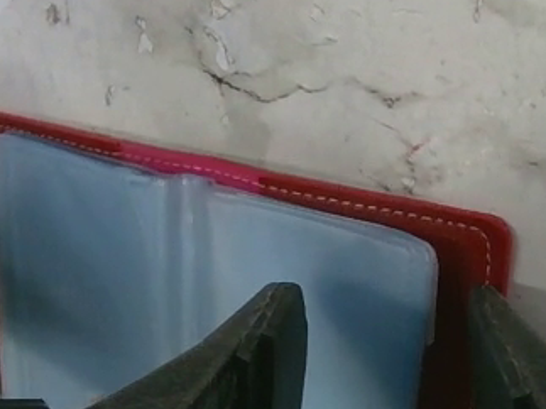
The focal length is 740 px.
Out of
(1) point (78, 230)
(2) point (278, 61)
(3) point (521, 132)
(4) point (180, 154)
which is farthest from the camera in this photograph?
(1) point (78, 230)

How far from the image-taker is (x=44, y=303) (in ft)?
0.73

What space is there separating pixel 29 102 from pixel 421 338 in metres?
0.13

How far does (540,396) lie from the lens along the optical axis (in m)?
0.08

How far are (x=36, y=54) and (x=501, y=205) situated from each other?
13.1cm

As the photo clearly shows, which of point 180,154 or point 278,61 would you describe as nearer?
point 278,61

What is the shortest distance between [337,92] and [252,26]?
0.03 meters

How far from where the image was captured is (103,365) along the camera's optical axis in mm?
214

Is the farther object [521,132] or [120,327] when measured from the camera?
[120,327]

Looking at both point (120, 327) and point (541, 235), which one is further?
point (120, 327)

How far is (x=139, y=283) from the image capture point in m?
0.20

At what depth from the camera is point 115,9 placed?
0.19m

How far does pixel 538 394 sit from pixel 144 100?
0.13 m

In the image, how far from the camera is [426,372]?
15.6 cm

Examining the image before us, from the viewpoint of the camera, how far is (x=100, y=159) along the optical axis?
197 millimetres

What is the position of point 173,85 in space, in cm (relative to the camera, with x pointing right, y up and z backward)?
(-2.3, 2.8, -18.2)

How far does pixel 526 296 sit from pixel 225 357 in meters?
0.07

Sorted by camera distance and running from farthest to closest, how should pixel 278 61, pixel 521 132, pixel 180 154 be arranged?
pixel 180 154 > pixel 278 61 > pixel 521 132

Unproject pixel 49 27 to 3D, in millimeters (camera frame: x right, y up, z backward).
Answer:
(-56, 45, -202)

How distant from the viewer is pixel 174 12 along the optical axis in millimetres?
177

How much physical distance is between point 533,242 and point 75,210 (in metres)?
0.12

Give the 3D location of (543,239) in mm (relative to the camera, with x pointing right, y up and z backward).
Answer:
(53, -7, -137)

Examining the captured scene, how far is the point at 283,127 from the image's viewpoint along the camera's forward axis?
16.7 cm
